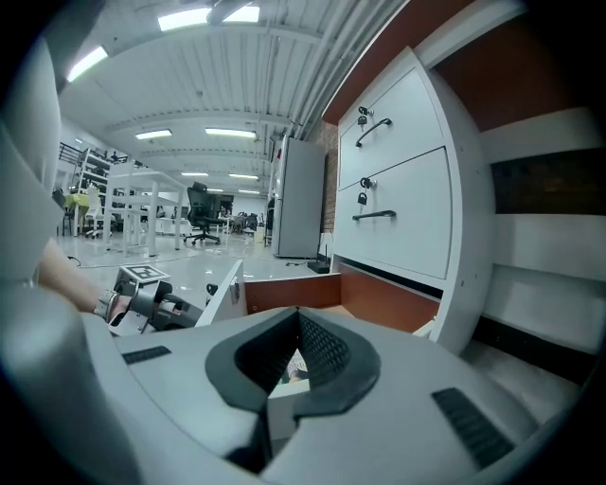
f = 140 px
### what's the real distance the tall grey cabinet at column 300, row 194 to the black chair at column 200, row 204
(in m) Return JSON.
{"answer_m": 2.01}

### what's the real distance the surface at column 284, row 110 to the surface at column 421, row 169
(in m) Return JSON.
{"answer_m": 3.56}

### what's the real distance the surface at column 275, row 139 to the surface at column 310, row 187
(in m) Return JSON.
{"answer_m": 2.66}

### what's the real distance the surface at column 322, row 214 to the surface at column 241, row 130
(in m) Return JSON.
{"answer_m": 2.86}

### i need the depth for the surface at column 421, row 169
(in m) Return JSON.
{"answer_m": 0.16}

